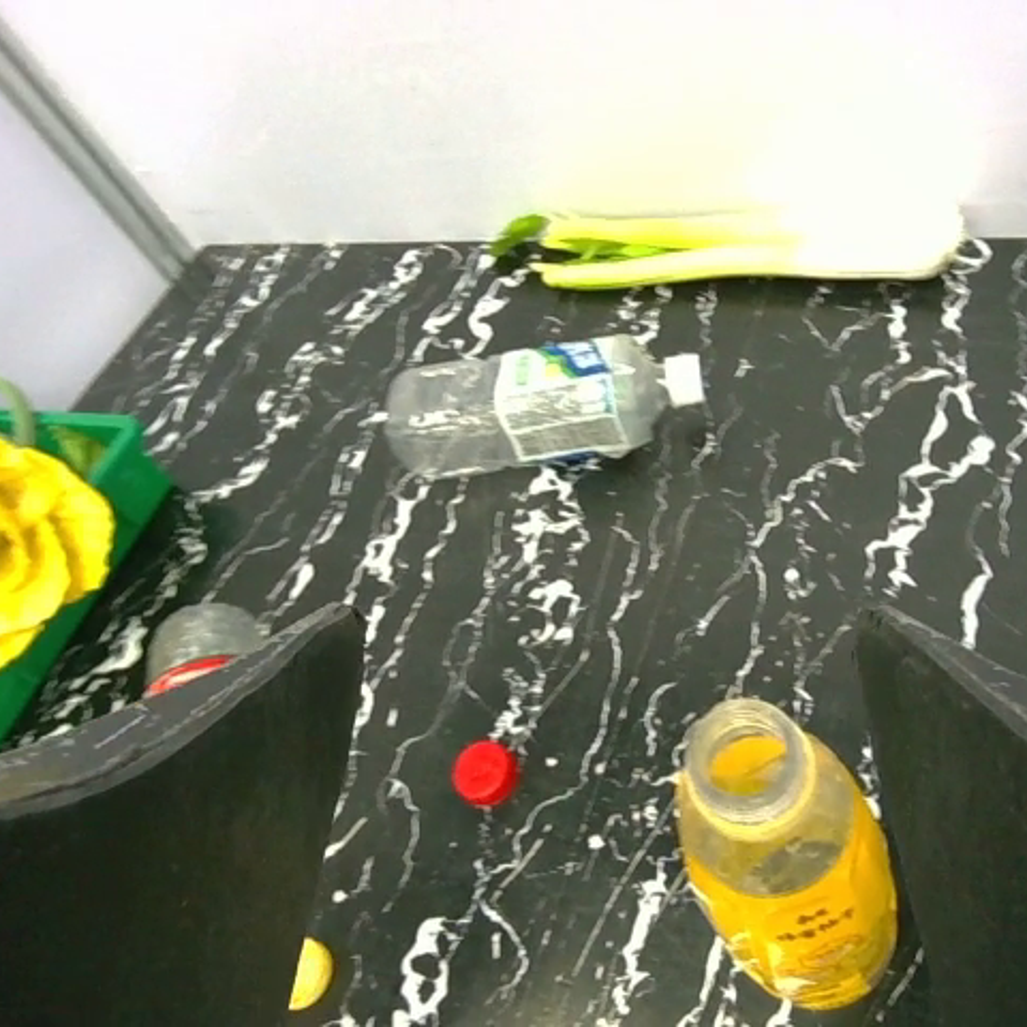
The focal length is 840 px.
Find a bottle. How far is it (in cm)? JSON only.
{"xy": [568, 401], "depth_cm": 49.7}
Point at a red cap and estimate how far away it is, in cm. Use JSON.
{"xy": [488, 769], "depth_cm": 43.0}
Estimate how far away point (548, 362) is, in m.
0.510
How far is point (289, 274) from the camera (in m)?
0.772
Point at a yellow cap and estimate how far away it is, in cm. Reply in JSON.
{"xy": [317, 963], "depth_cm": 39.8}
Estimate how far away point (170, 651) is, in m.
0.468
